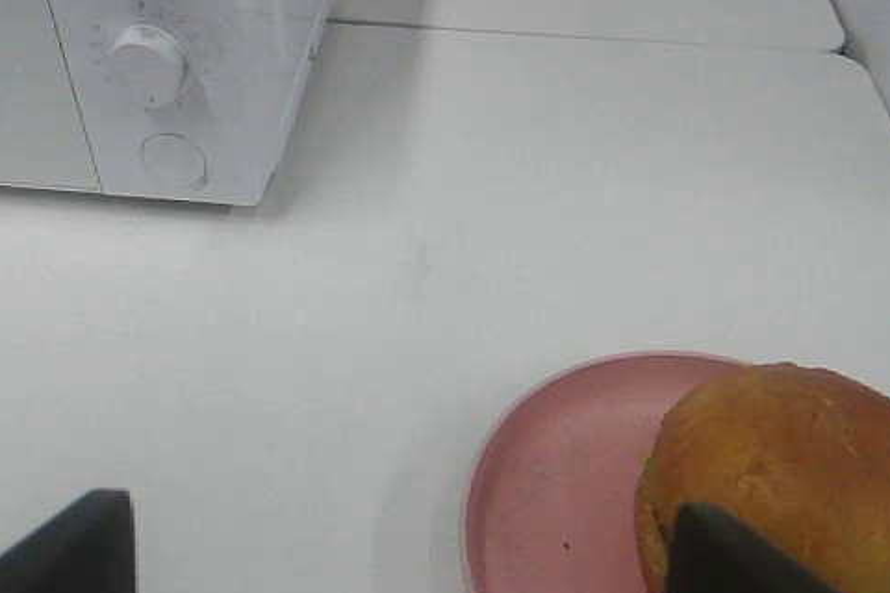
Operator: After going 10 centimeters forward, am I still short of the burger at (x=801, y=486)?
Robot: yes
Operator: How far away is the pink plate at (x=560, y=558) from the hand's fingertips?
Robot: approx 28.3 centimeters
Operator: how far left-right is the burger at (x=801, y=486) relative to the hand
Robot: Something like 12.8 centimeters right.
